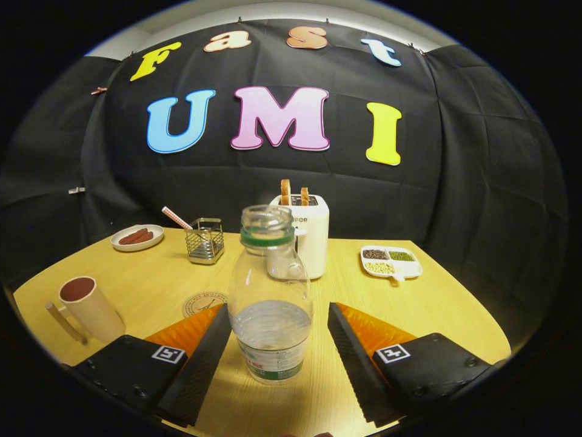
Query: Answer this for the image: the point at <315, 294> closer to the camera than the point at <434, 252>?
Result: Yes.
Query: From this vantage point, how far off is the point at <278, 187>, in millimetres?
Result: 671
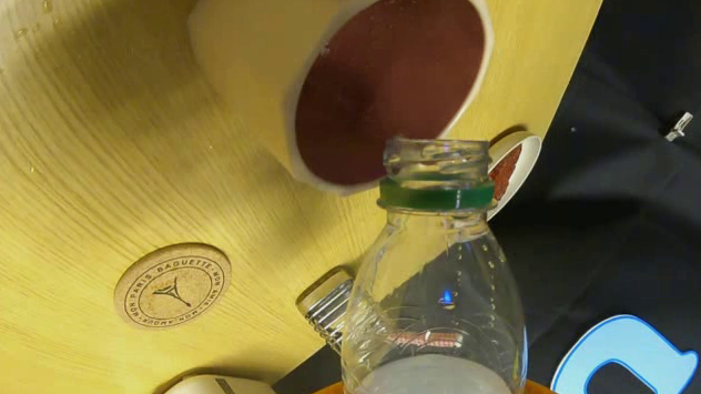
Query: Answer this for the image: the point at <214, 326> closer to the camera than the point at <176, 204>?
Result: No.
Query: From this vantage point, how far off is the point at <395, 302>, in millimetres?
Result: 95
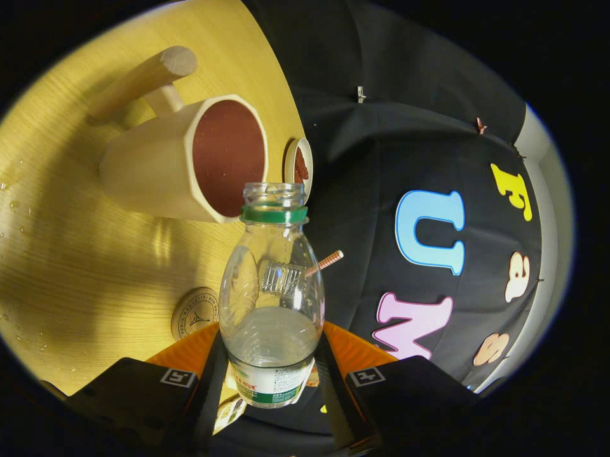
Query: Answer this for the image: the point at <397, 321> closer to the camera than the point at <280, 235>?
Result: No.
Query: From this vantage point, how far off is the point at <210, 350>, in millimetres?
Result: 87
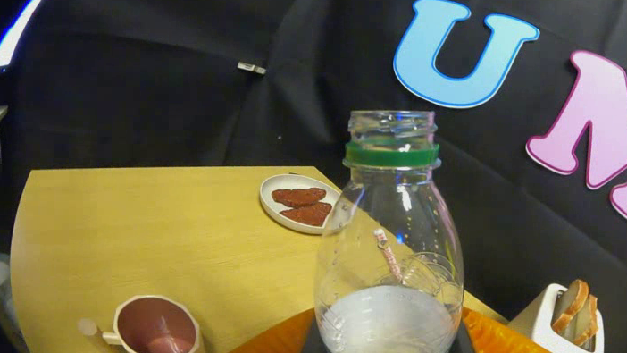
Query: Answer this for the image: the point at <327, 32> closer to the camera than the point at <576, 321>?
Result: No.
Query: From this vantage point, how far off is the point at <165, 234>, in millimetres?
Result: 462
